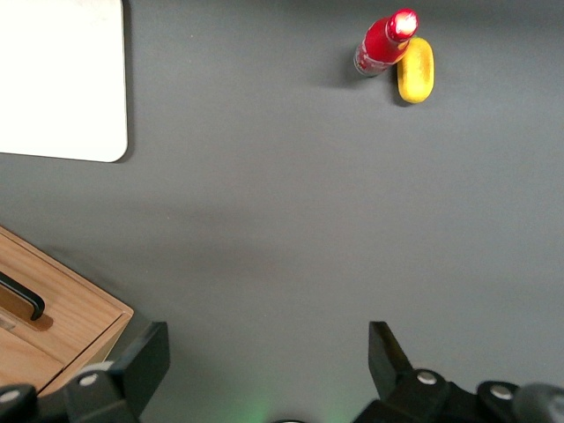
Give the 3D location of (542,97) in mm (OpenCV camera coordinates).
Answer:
(377, -169, 495)

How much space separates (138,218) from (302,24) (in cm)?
40.9

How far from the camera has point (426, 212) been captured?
0.549m

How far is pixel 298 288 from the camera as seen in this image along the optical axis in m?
0.598

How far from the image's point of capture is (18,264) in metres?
0.562

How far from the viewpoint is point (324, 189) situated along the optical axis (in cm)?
55.0

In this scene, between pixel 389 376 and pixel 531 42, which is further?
pixel 531 42

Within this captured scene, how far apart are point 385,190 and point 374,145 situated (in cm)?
7.4

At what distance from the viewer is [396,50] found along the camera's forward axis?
0.367m

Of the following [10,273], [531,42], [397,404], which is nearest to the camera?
[397,404]

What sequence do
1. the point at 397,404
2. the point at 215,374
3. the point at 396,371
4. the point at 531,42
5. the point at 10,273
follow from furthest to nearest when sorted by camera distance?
the point at 215,374
the point at 10,273
the point at 531,42
the point at 396,371
the point at 397,404

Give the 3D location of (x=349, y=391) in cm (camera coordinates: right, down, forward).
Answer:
(12.1, 34.4, 64.6)

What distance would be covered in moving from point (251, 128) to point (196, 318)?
35.8 cm

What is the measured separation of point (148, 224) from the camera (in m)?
0.584

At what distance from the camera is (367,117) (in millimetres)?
518

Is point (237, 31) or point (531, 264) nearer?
point (237, 31)

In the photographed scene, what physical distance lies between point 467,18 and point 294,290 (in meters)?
0.493

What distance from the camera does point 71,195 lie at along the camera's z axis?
1.901ft

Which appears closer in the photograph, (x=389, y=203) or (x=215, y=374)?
(x=389, y=203)

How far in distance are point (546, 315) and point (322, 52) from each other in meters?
0.582

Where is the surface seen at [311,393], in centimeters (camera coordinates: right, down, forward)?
(4.9, 35.1, 65.2)

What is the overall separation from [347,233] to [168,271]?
1.056 feet

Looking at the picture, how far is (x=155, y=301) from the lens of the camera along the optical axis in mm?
622
